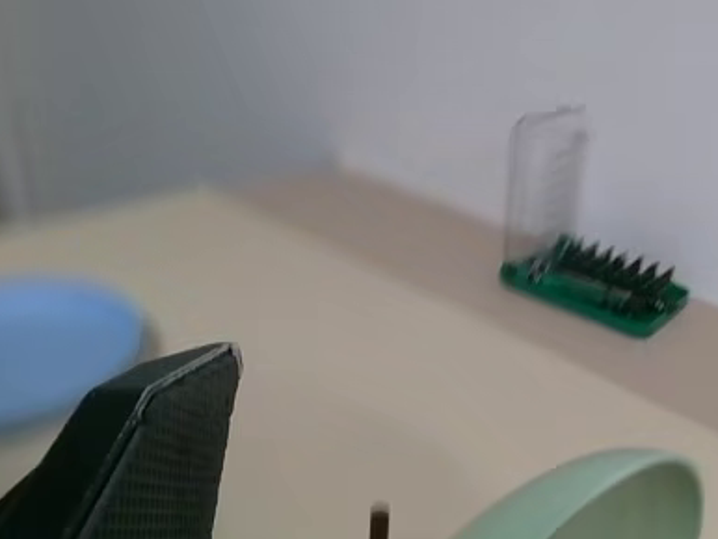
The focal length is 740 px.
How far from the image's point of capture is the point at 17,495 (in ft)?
0.209

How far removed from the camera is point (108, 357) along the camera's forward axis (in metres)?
0.554

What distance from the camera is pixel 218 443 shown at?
0.094m

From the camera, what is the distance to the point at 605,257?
0.707 metres

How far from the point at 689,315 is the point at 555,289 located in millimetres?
122

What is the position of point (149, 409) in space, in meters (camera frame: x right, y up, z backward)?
(-0.020, -0.014, -0.073)

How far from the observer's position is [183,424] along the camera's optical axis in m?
0.080

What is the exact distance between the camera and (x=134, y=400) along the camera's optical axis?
74 mm

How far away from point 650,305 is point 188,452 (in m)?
0.614

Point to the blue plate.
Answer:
[12, 346]

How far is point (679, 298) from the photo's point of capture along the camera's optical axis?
2.096 ft

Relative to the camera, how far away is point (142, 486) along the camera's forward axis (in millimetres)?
70

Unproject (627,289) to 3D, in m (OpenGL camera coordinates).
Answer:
(0.245, -0.017, -0.654)
